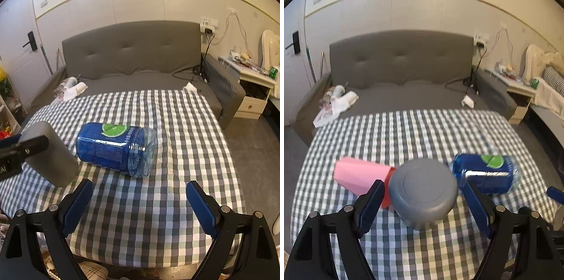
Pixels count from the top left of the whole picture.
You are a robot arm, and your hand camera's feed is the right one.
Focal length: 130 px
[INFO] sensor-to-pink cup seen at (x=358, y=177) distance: 6.3 in
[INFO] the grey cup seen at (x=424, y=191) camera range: 4.2 in
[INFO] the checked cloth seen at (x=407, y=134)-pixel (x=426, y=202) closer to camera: Pixel (x=426, y=202)
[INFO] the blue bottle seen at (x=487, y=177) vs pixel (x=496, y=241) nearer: Pixel (x=496, y=241)
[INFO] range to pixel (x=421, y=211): 3.8 in
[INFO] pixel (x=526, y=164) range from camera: 10.0 in
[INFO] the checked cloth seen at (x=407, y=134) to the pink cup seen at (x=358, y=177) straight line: 6.3 in
